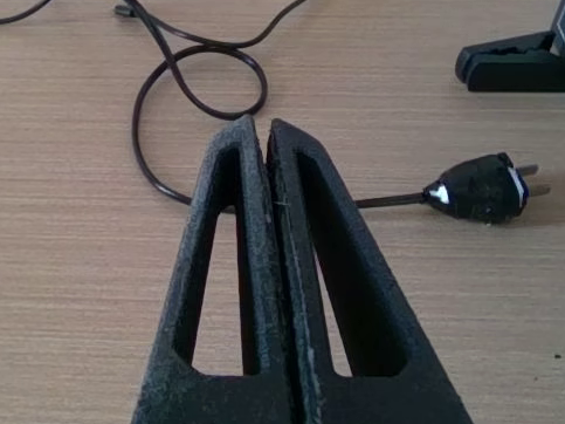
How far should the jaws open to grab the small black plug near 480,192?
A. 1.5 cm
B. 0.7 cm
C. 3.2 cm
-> C
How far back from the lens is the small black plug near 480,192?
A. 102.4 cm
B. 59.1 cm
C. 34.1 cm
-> C
